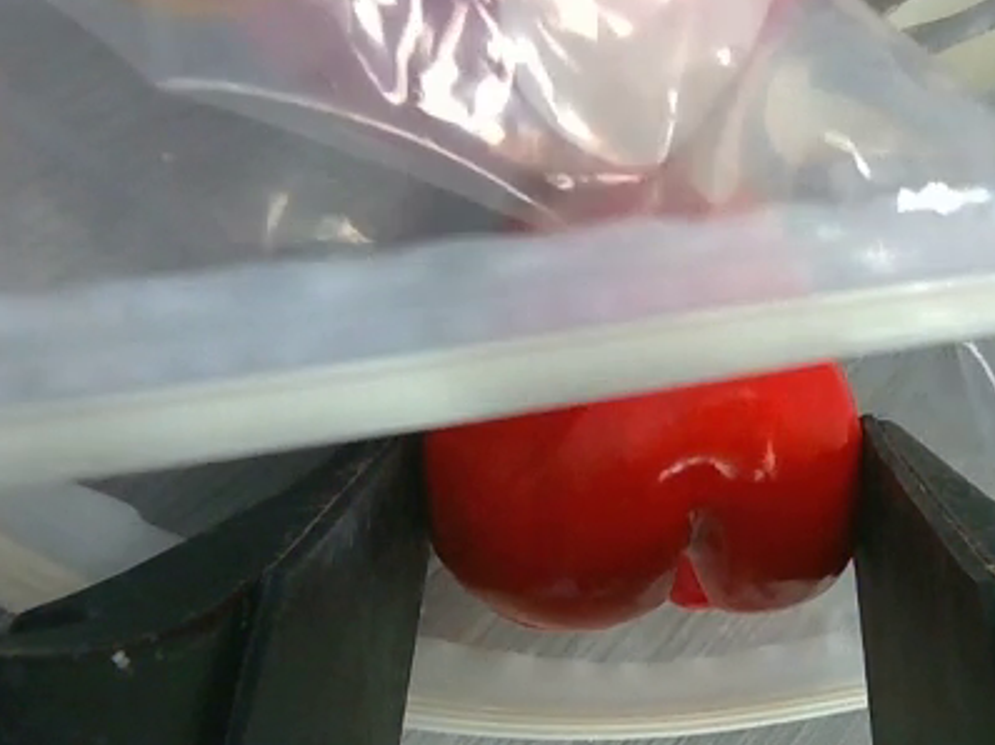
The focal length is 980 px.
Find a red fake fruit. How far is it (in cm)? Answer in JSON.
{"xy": [578, 516], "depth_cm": 11.4}
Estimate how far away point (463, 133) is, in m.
0.103
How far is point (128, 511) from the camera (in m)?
0.129
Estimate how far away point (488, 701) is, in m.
0.167
